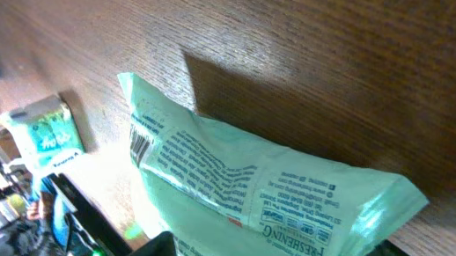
With the green packet near (275, 214) as the goal, is the required motion of the barcode to the left or to the right in the image? Answer: right
On screen, must the teal packet near (39, 123) move down or up to reach the green packet near (275, 214)? Answer: down
Which side of the image would the green packet near (275, 214) move toward on its way to the teal packet near (39, 123), the left or the right? Answer: left
Where is the barcode vertically in the frame compared to the green packet near (275, 214), up or down? Answer: up
Seen from the camera, does the green packet near (275, 214) appear farther or closer than the teal packet near (39, 123)? Answer: closer
Imagine the robot picked up the teal packet near (39, 123) and placed it at the barcode. Would it have moved the object closer to the camera or farther from the camera? Answer: closer
